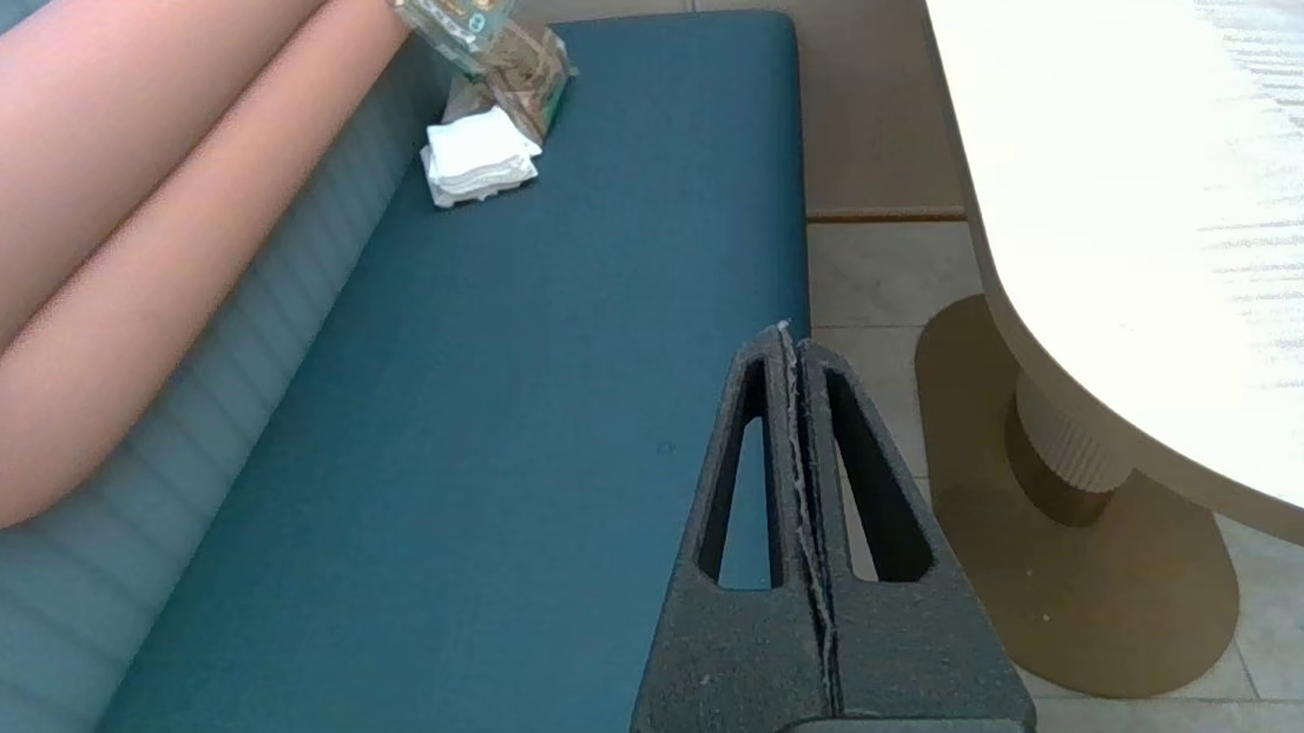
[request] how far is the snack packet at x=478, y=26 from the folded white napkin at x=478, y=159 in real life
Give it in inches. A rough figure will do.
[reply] That's roughly 7in.
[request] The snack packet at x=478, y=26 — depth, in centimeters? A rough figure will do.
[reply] It's about 97cm away.
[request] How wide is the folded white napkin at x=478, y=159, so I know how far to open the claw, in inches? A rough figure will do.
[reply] I'd say 6in.
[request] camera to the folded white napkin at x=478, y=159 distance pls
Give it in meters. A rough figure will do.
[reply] Looks like 0.95m.
